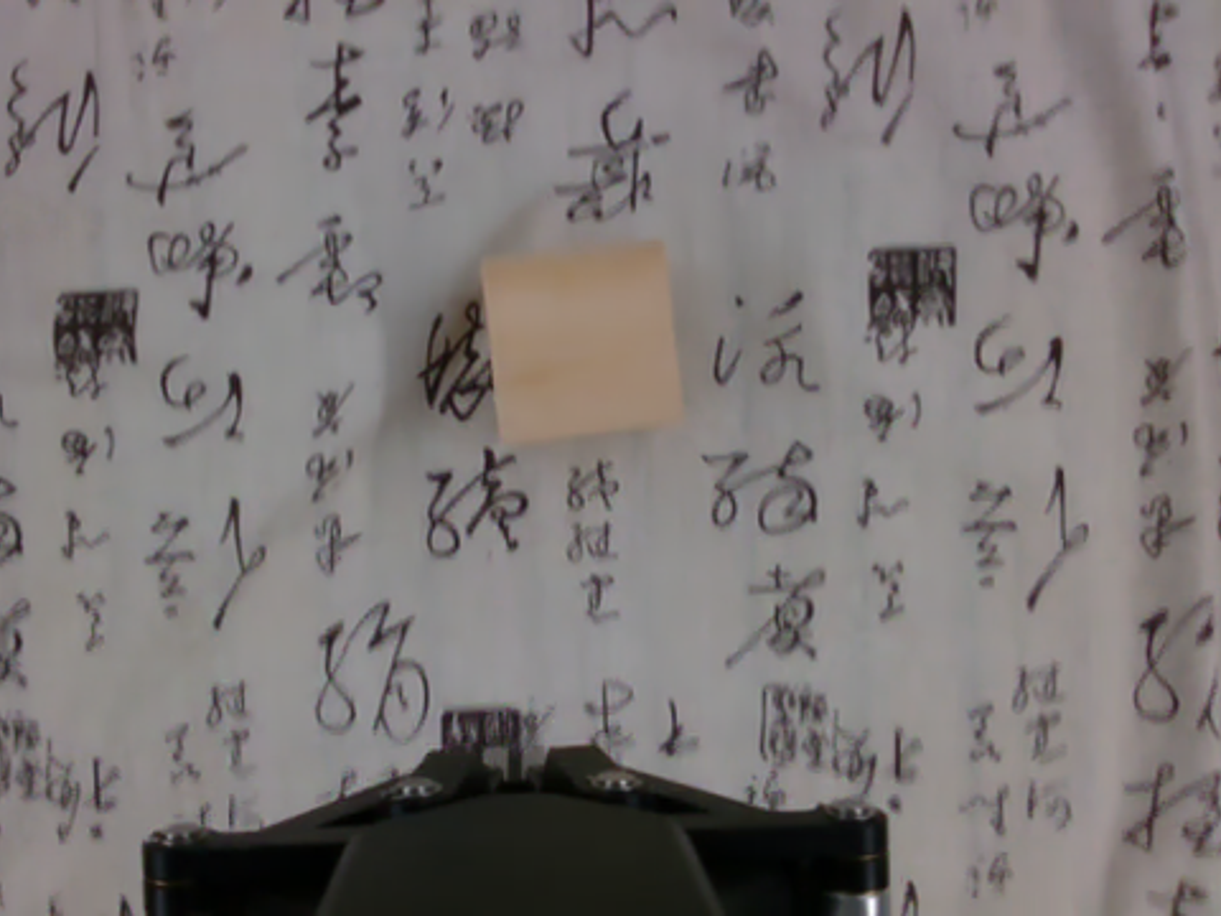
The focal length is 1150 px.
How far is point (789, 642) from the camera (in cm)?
42.5
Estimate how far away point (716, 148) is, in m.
0.420
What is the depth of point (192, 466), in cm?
43.4
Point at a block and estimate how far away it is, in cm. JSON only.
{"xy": [578, 304], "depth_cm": 37.2}
